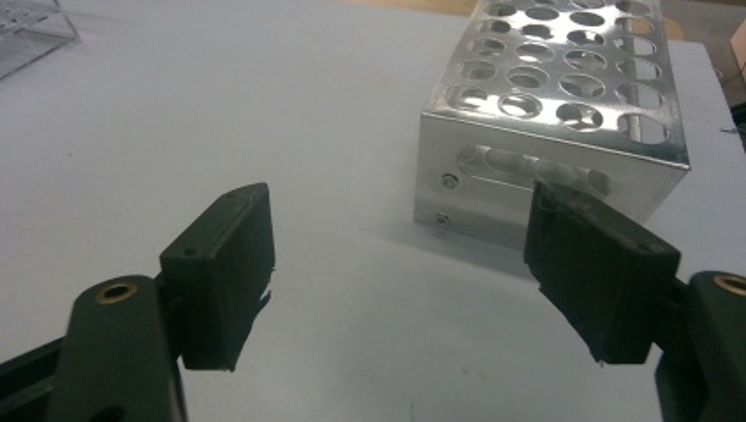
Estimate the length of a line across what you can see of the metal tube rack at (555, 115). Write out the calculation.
Actual span ≈ 10.4 cm
Edge pixels: (419, 123), (681, 123)
Span in pixels = 681 − 419 = 262 px
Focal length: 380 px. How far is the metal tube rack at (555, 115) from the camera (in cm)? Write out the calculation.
Distance = focal length × actual span / span in pixels = 380 × 10.4 / 262 = 15.1 cm
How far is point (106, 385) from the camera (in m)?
0.050
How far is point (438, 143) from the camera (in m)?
0.170
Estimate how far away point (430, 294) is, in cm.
18.7
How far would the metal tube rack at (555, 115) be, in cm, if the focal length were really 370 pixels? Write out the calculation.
Distance = focal length × actual span / span in pixels = 370 × 10.4 / 262 = 14.7 cm
